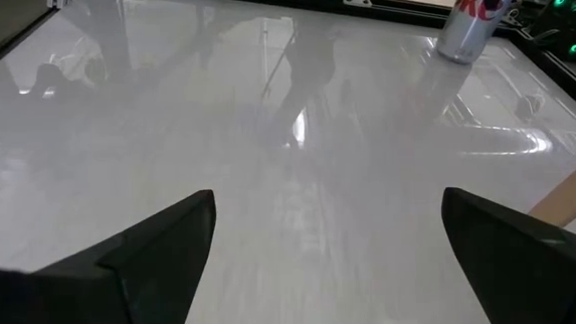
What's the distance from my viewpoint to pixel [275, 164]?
approx. 28.9 cm
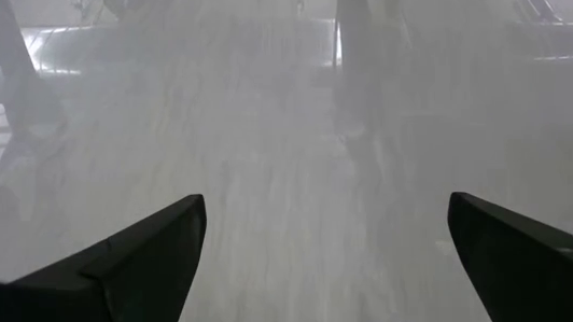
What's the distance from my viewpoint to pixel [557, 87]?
approx. 24.0 cm
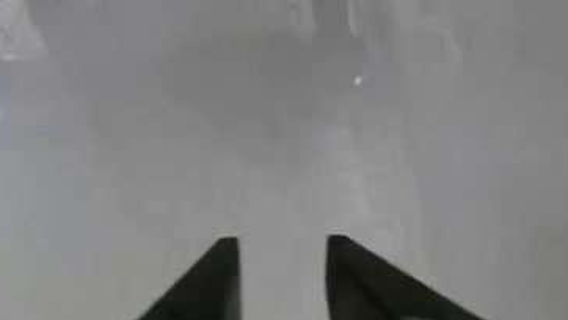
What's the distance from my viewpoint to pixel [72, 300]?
approx. 21.5 cm
